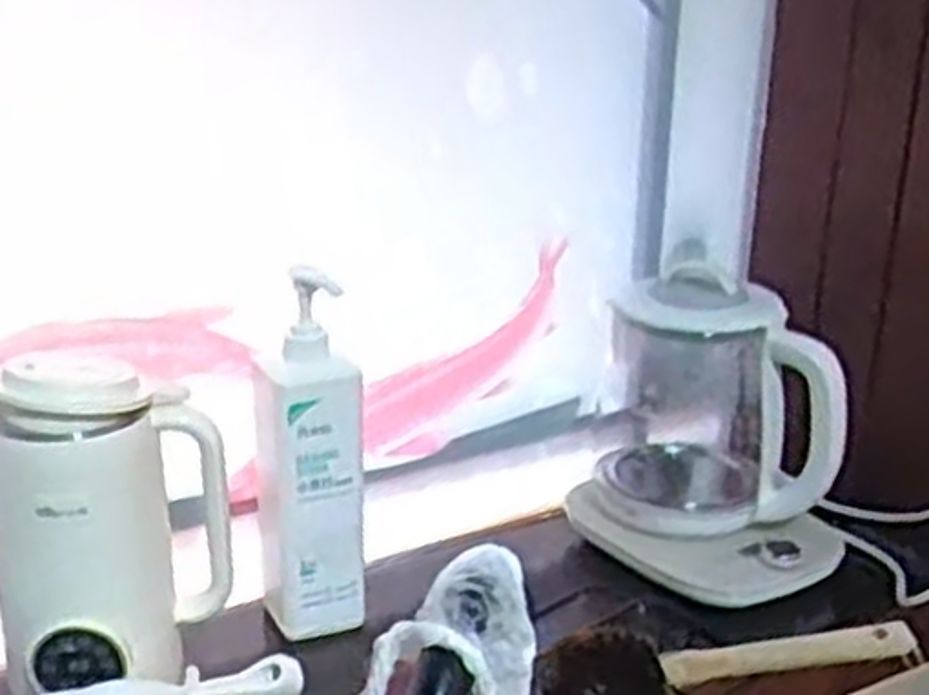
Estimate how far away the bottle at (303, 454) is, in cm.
100.3
